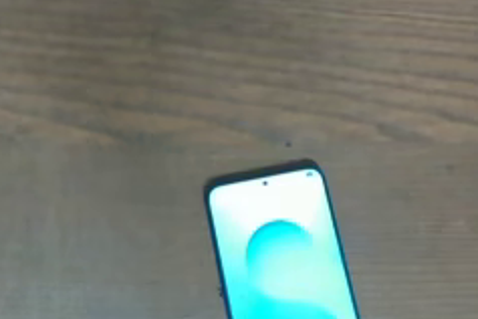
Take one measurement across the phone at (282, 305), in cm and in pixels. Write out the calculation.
Actual size ≈ 7.4 cm
Edges: (229, 316), (352, 291)
Size in the image = √((352 − 229)² + (316 − 291)²) = 126 px
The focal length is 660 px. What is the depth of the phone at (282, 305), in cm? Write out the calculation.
Depth = focal length × actual size / size in the image = 660 × 7.4 / 126 = 38.8 cm
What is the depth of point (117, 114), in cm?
40.8
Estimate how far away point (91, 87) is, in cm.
41.2
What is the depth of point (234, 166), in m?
0.41
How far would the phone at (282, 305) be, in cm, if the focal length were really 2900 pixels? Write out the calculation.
Depth = focal length × actual size / size in the image = 2900 × 7.4 / 126 = 170.3 cm
